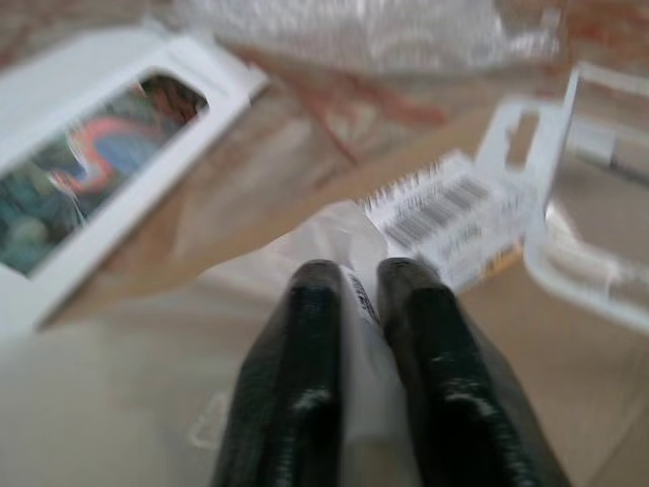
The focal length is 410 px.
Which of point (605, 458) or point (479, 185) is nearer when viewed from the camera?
point (605, 458)

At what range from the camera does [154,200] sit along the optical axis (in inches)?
6.64

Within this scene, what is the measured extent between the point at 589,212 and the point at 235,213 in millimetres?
127

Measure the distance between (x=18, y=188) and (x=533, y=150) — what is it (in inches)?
7.26

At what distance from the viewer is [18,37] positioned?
320mm

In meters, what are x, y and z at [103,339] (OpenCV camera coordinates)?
(-0.064, 0.028, 0.117)

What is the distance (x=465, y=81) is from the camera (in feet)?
0.778

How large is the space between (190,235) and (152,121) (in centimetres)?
6.8

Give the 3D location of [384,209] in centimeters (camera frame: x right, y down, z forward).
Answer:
(1.9, -1.1, 14.3)

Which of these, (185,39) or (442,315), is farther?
(185,39)

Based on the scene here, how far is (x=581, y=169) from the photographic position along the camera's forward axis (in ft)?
0.506

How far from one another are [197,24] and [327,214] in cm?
17.4

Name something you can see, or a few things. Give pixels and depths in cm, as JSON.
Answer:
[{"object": "barcode label", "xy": [442, 209], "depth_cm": 14.0}]

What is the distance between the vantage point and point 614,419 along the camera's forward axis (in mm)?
98

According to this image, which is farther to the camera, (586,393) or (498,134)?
(498,134)

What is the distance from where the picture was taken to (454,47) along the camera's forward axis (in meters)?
0.263

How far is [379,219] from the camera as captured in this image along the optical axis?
5.47 inches

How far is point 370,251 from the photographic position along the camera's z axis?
13.3 cm
